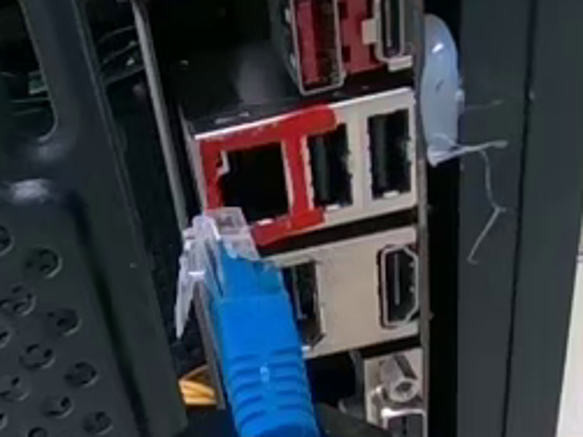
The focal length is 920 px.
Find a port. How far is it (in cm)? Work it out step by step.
Position in the image: (328, 152)
Edges: (326, 134), (332, 206)
Apparent span = sqrt((332 - 326)**2 + (206 - 134)**2) = 72 px
Physical span ~ 1.1 cm
Depth = focal length * physical span / apparent span = 920 * 1.1 / 72 = 14.1 cm
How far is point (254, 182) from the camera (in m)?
0.129
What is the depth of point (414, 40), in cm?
11.9
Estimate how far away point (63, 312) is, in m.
0.134
